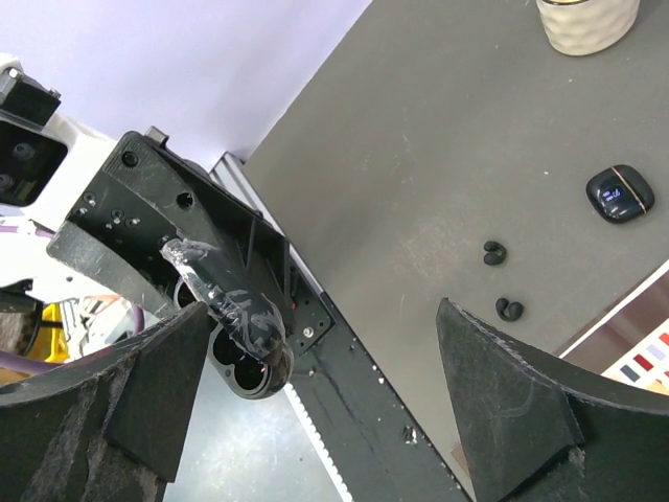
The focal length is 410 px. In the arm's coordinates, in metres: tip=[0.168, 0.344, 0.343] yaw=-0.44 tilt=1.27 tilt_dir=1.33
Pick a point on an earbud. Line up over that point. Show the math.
Earbud: at (509, 313)
Spot straight below the gripper: (507, 365)
Error right in the picture ≈ 0.011 m
Error up in the picture ≈ 0.050 m
Picture right, in the arm's axes = (cos(yaw), sin(yaw)) = (cos(-0.44), sin(-0.44)) = (0.905, -0.426)
Picture up, in the arm's axes = (-sin(yaw), cos(yaw)) = (0.426, 0.905)
Move = error right × picture right + error up × picture up = 0.011 × (0.905, -0.426) + 0.050 × (0.426, 0.905) = (0.031, 0.041) m
Goal = tip + move = (0.168, 0.344) + (0.031, 0.041) = (0.199, 0.385) m
Distance to move = √(0.031² + 0.041²) = 0.051 m
Lined up before the move (within 0.02 m)? 0.051 ≥ 0.02, so no
